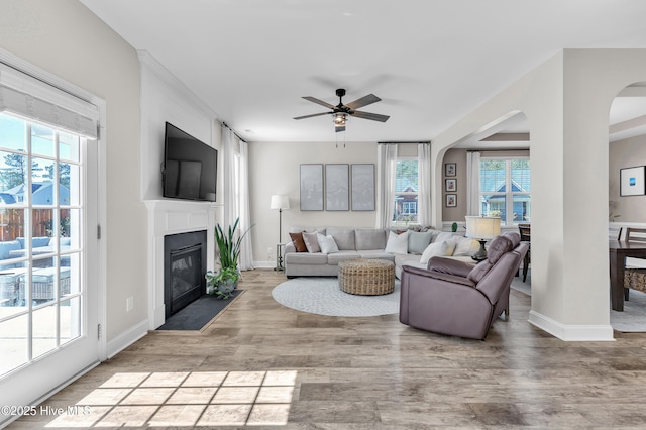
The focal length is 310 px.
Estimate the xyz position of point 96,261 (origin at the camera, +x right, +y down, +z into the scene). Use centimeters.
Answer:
(-171, 35, 231)

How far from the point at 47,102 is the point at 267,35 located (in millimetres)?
1591

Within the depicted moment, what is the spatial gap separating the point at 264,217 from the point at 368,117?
3.47 m

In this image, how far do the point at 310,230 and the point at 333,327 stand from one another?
313cm

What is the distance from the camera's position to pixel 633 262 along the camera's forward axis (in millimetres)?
5098

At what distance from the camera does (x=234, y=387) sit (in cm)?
203

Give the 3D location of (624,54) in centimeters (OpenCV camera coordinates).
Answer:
(276, -148, 280)

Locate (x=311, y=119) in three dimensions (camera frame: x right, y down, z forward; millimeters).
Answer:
(-183, -1503, 4816)

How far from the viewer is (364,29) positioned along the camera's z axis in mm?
2434

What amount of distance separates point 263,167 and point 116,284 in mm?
4189

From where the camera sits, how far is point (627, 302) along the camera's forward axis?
3.77 meters

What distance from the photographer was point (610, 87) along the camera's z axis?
2.79 m

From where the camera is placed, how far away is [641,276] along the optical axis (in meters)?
3.42

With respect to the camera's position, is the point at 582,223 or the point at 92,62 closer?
the point at 92,62

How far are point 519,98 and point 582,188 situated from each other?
1.21m

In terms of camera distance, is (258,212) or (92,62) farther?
(258,212)

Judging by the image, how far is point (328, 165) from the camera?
252 inches

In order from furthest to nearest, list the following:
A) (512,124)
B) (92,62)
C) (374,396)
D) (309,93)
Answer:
1. (512,124)
2. (309,93)
3. (92,62)
4. (374,396)

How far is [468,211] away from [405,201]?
1.40 meters

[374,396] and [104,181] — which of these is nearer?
[374,396]

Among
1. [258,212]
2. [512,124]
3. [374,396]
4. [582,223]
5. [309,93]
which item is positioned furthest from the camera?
[258,212]

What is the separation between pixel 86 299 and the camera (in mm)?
2223

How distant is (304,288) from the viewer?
15.1 ft
